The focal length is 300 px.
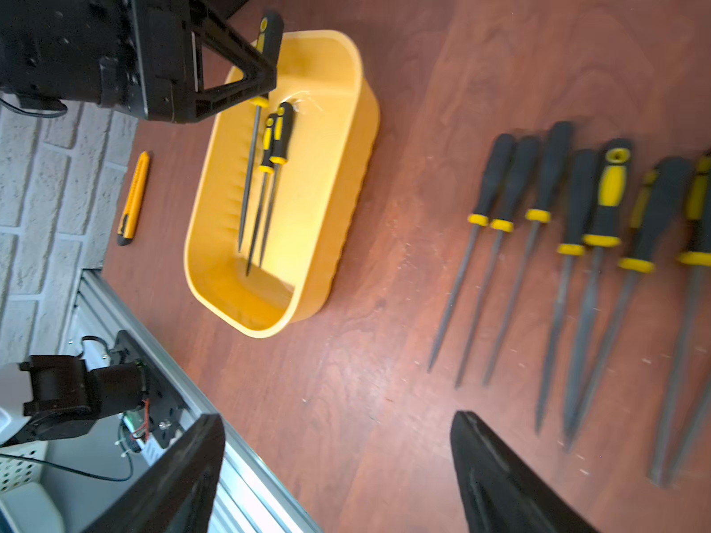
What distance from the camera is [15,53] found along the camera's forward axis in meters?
0.131

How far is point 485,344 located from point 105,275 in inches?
25.59

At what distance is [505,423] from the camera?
0.217 meters

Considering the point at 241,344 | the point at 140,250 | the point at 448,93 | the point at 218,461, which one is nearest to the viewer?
the point at 218,461

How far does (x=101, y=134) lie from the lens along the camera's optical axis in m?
0.536

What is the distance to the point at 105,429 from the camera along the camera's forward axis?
1.564 ft

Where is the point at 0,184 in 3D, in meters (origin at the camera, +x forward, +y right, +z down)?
(0.453, -0.581, -0.125)

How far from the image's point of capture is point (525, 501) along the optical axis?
2.64 inches

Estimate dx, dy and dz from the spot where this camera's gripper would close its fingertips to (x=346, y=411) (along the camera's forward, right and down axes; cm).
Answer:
(18.2, -0.4, 7.5)

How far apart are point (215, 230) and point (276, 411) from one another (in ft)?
0.646

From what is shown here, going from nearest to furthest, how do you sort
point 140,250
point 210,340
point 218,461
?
1. point 218,461
2. point 210,340
3. point 140,250

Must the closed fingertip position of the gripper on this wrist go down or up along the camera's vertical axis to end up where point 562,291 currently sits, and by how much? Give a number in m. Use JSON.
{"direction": "up", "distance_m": 0.035}

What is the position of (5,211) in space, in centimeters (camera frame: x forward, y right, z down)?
(46.8, -58.9, -8.7)

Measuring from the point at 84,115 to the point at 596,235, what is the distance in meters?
0.750

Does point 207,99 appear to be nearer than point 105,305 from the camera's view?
Yes

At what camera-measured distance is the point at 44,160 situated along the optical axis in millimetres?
485

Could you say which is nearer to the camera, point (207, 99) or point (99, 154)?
point (207, 99)

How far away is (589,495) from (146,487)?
24.6 cm

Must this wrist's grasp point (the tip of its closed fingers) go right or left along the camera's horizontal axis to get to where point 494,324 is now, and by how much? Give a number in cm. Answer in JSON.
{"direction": "right", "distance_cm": 10.4}

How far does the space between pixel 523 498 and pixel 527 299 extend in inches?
6.65

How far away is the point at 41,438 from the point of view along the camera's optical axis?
0.321 m

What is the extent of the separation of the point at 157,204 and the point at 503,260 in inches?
19.74

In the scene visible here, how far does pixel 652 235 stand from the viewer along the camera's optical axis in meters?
0.176

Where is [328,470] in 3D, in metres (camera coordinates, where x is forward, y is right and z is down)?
(0.283, -0.027, 0.179)

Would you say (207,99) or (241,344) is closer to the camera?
(207,99)

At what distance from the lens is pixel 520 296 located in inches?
8.51

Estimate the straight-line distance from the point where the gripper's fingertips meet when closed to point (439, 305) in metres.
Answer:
0.163
